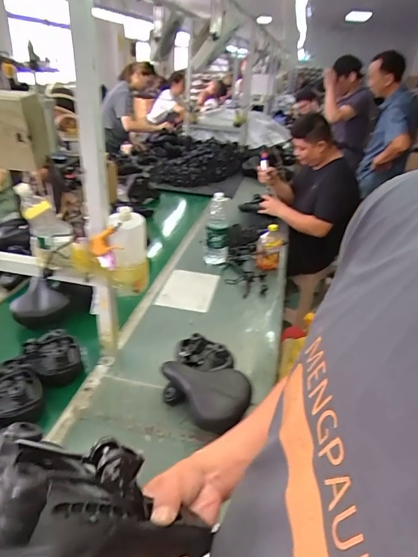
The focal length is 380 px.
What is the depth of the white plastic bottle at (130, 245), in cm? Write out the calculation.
Edge pixels: (126, 206), (132, 295)
True size ≈ 23.3 cm
Size in the image = √((132 - 126)² + (295 - 206)²) = 89 px
Depth = focal length · true size / size in the image = 380 · 23.3 / 89 = 99.5 cm
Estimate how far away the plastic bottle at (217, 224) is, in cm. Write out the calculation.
Edge pixels: (219, 192), (215, 265)
True size ≈ 32.7 cm
Size in the image = √((219 - 215)² + (265 - 192)²) = 73 px
Depth = focal length · true size / size in the image = 380 · 32.7 / 73 = 170.2 cm
